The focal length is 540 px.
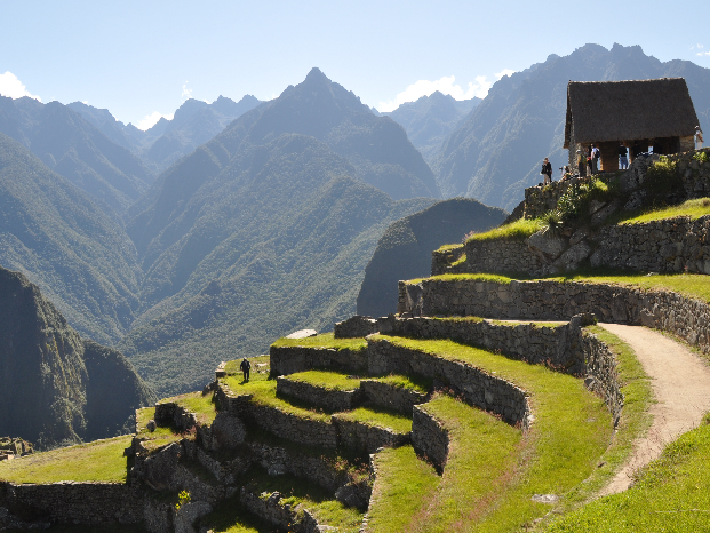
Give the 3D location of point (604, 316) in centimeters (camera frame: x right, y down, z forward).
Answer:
(733, 146, 1587)

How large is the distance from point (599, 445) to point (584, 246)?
38.0 feet

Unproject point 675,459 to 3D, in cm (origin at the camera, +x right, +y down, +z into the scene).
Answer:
(396, 238, 670)

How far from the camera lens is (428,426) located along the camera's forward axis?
47.3 ft

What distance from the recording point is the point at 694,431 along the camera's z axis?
23.5 feet

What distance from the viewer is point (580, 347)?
45.2 feet

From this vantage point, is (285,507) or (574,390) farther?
(285,507)

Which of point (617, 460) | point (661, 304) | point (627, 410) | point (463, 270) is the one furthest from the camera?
point (463, 270)

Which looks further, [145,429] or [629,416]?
[145,429]

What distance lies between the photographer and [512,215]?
25642 millimetres

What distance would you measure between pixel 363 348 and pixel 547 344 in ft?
28.0

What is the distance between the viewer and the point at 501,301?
19991 millimetres

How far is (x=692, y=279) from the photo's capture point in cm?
1373

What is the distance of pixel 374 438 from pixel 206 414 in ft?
34.4

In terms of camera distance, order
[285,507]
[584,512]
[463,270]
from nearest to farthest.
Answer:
[584,512], [285,507], [463,270]

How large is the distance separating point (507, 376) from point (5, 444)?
63.9 m

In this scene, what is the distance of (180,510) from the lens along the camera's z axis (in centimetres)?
1979

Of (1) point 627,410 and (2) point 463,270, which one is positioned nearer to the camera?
(1) point 627,410

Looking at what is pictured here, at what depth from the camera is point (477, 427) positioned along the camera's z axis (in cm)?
1318

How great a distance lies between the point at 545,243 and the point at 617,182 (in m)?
3.38

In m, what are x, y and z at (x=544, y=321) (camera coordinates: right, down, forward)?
(5.54, 1.62, 15.79)

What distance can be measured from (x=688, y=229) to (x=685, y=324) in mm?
4249

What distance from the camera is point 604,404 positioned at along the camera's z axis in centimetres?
1104
